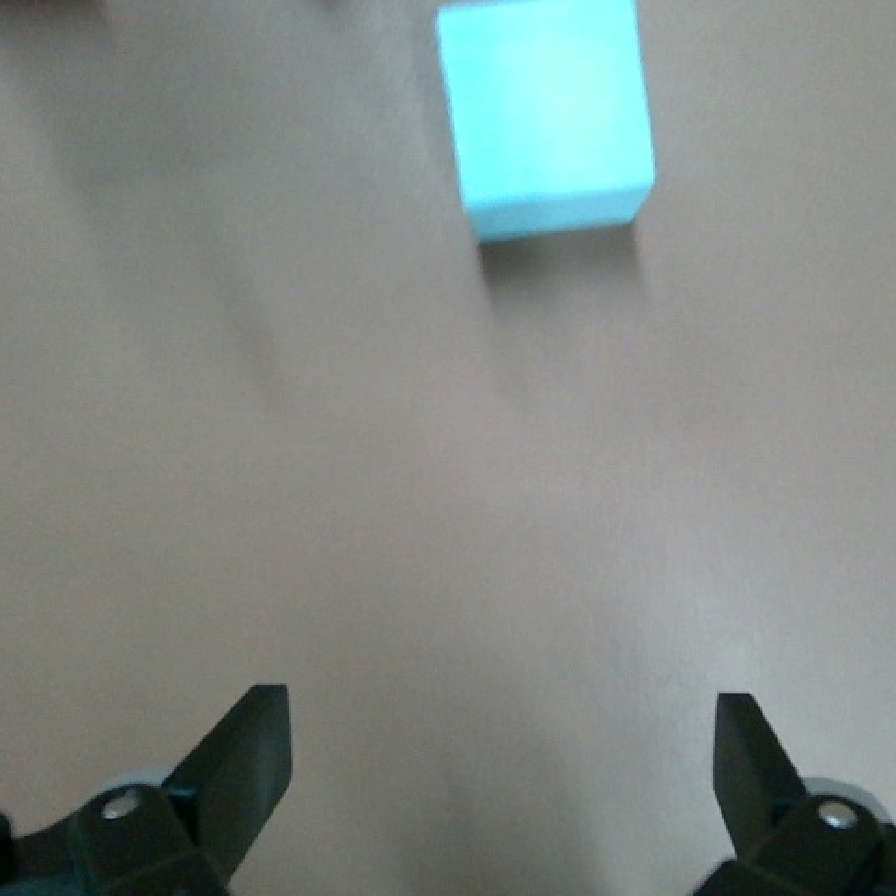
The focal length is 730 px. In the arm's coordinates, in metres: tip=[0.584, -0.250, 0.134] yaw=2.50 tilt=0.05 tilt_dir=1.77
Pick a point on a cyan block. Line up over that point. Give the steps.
Cyan block: pixel (546, 84)
Spot straight below the gripper: (511, 565)
Offset right in the picture ≈ 0.017 m
Offset up in the picture ≈ 0.168 m
Picture right, in the arm's axes = (cos(yaw), sin(yaw)) = (cos(2.50), sin(2.50)) = (-0.801, 0.598)
Picture up, in the arm's axes = (-sin(yaw), cos(yaw)) = (-0.598, -0.801)
Move = offset right × picture right + offset up × picture up = 0.017 × (-0.801, 0.598) + 0.168 × (-0.598, -0.801) = (-0.114, -0.124) m
New position = tip + move = (0.584, -0.250) + (-0.114, -0.124) = (0.470, -0.374) m
Distance to move = √((-0.114)² + (-0.124)²) = 0.168 m
Lined up already (within 0.02 m)? 0.168 ≥ 0.02, so no
